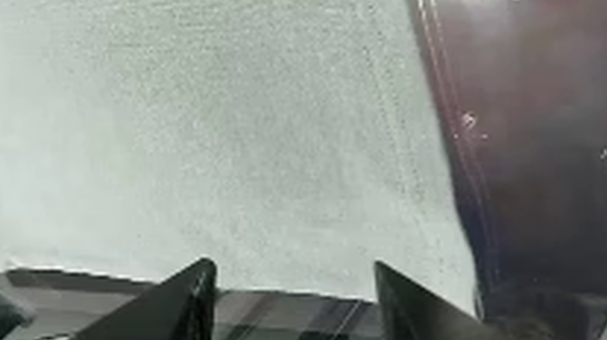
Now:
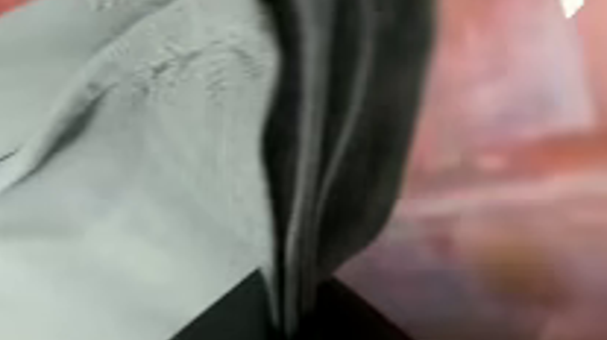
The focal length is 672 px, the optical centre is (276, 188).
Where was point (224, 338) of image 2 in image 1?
on the gripper
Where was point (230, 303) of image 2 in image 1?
on the gripper
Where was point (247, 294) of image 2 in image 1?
on the gripper
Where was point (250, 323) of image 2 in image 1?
on the gripper
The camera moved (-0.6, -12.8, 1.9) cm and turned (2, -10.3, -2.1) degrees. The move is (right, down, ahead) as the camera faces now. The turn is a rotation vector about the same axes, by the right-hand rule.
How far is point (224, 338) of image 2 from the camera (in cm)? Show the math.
Same point in image 1: it moves with the camera, so can't triangulate
Depth by eye ≈ 11.8 cm
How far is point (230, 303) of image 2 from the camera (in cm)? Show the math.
Same point in image 1: it moves with the camera, so can't triangulate
Depth by eye ≈ 13.4 cm
